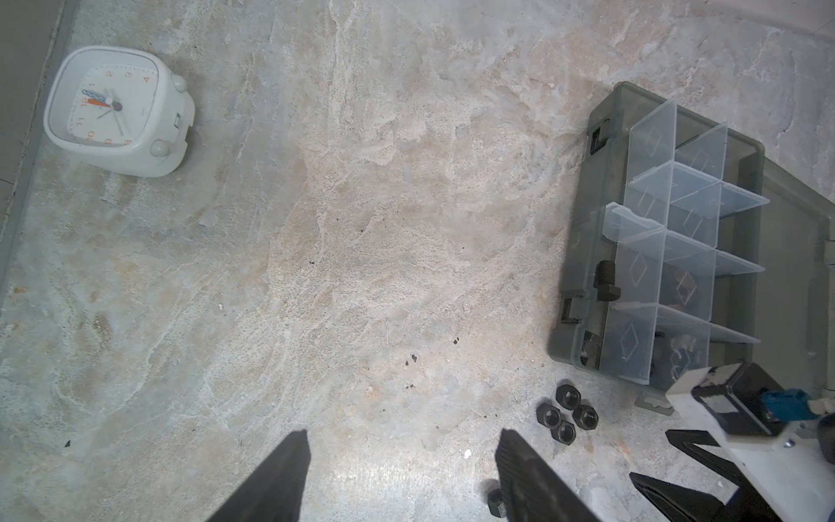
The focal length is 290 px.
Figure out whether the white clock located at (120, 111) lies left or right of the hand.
left

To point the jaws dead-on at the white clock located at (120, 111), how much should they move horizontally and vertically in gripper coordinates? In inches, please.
9.2 inches to the left and 3.8 inches up

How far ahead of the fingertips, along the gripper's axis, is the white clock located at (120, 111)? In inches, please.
about 8.5 inches

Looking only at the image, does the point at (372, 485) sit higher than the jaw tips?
no

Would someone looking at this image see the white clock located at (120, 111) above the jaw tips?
yes

